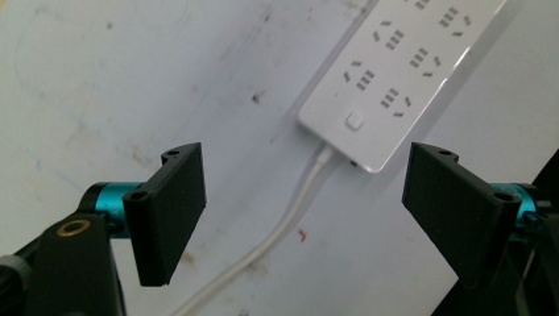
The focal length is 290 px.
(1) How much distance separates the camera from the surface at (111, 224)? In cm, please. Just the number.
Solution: 7.7
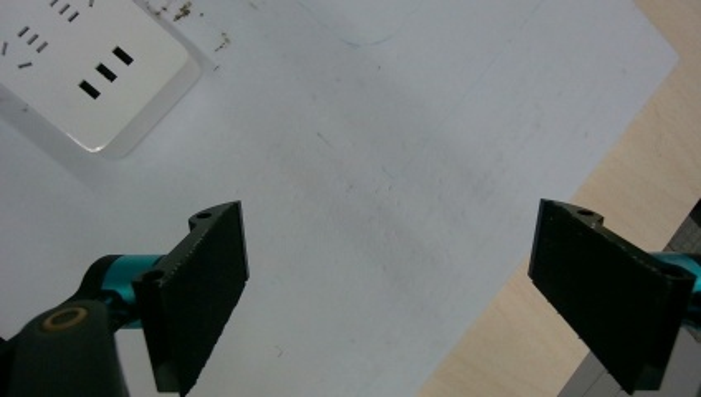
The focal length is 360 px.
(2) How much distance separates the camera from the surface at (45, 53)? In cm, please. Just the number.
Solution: 20.7
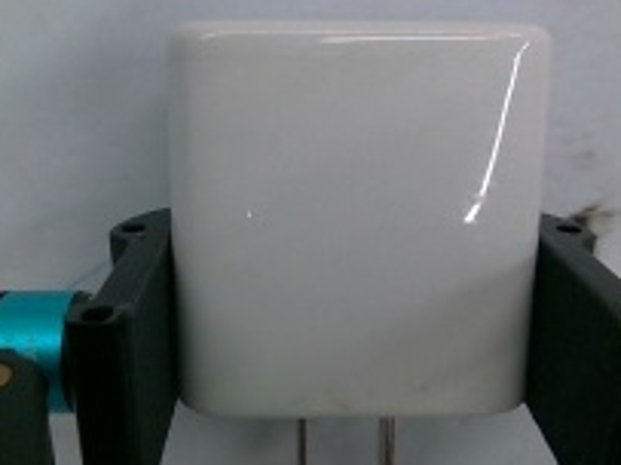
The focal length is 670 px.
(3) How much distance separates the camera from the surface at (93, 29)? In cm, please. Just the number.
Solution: 10.0
